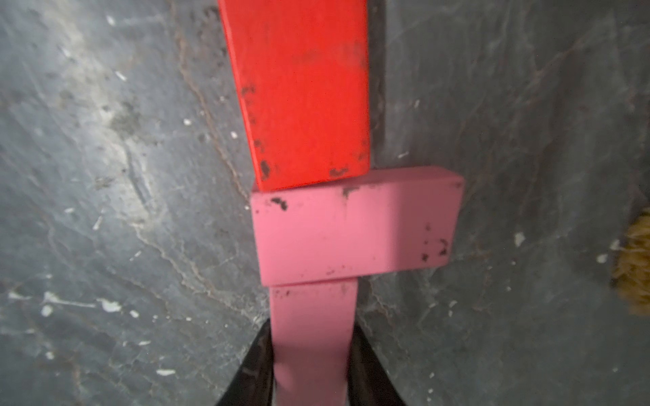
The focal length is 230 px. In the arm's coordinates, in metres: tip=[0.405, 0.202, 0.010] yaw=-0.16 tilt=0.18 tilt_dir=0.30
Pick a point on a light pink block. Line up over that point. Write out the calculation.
Light pink block: at (313, 309)
Going straight down, the gripper lands at: (314, 333)
Offset right in the image: about -0.002 m
Offset up in the image: about 0.028 m
Image right, in the arm's axes = (cos(yaw), sin(yaw)) = (cos(-0.16), sin(-0.16)) = (0.987, -0.159)
Image up, in the arm's axes = (-sin(yaw), cos(yaw)) = (0.159, 0.987)
Move = offset right * image right + offset up * image up = -0.002 * (0.987, -0.159) + 0.028 * (0.159, 0.987) = (0.002, 0.028) m
New position = tip + move = (0.405, 0.202) + (0.002, 0.028) = (0.407, 0.230) m
Length of the move = sqrt(0.002^2 + 0.028^2) = 0.028 m
Lined up to begin with (within 0.02 m)? 0.028 >= 0.02, so no
